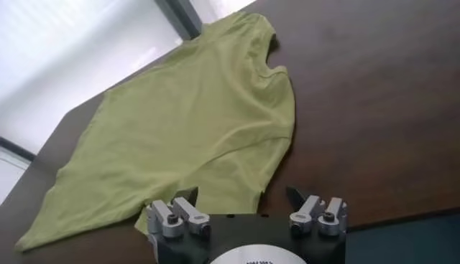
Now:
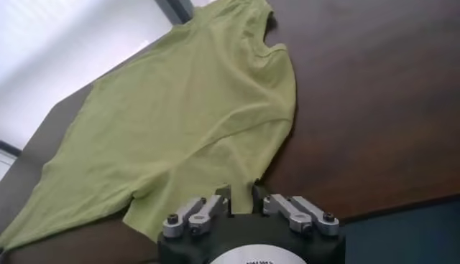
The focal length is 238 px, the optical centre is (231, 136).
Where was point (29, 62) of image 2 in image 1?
[45, 71]
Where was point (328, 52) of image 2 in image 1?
[325, 76]
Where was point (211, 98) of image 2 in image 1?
[217, 114]
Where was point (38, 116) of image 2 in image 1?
[50, 122]
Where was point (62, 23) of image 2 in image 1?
[78, 35]
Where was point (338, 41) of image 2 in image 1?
[335, 66]
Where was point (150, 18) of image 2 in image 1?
[160, 31]
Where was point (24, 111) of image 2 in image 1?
[37, 117]
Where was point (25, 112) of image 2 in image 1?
[38, 118]
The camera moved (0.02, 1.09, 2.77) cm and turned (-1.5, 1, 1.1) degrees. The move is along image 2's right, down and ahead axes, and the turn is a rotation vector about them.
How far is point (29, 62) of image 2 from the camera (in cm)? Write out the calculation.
Same point in image 1: (45, 71)
Lens distortion: small
With the camera's turn undone = (45, 71) rotated by (1.5, -1, -1.1) degrees = (35, 67)
Disparity in x = 35 - 29 = 6 px, too small to triangulate
Depth by eye ≈ 88.5 cm
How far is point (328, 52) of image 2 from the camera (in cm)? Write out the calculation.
Same point in image 1: (325, 76)
Lens distortion: small
With the camera's turn undone = (325, 76) rotated by (1.5, -1, -1.1) degrees = (320, 68)
Disparity in y = 68 - 52 = 16 px
Pixels from centre = 68 - 136 = -68 px
Depth = (focal length · move down - pixels from centre · move ahead) / disparity = (238 · 1.09 - (-68) · 2.77) / 16 = (259.42 - (-188.36)) / 16 = 447.78 / 16 = 28.0 cm
